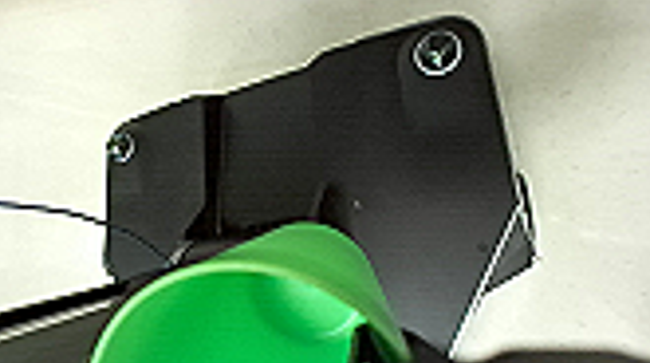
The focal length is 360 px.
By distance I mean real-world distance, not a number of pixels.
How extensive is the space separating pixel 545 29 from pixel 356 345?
0.712m

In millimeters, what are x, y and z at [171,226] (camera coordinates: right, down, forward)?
(-245, 73, 570)

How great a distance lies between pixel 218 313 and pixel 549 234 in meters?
0.625

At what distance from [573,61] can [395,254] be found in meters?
0.489

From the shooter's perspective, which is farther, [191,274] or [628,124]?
[628,124]

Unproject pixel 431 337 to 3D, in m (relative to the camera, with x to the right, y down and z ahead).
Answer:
(0.117, 0.171, 0.390)

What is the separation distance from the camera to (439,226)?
40.3 centimetres

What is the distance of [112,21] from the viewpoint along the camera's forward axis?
1.013 metres

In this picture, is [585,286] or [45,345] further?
[585,286]

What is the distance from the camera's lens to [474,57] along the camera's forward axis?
407 millimetres

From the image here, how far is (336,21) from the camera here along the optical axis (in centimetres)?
76.9

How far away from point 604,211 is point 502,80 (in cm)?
27.6

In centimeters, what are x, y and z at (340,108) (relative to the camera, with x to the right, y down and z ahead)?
(2.0, -9.4, 45.9)

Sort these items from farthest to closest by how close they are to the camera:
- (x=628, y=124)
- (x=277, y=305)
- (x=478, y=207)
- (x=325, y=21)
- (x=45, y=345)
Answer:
(x=325, y=21)
(x=628, y=124)
(x=478, y=207)
(x=45, y=345)
(x=277, y=305)

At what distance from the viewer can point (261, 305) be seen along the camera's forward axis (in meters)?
0.175

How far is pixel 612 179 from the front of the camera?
22.89 inches

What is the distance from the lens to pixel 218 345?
0.503 ft

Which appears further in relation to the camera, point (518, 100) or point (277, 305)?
point (518, 100)

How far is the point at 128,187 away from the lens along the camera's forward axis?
24.61 inches

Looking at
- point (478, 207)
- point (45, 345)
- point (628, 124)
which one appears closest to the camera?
point (45, 345)

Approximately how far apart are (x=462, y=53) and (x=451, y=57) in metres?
0.014

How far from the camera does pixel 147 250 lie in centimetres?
59.0

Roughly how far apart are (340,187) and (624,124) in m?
0.499
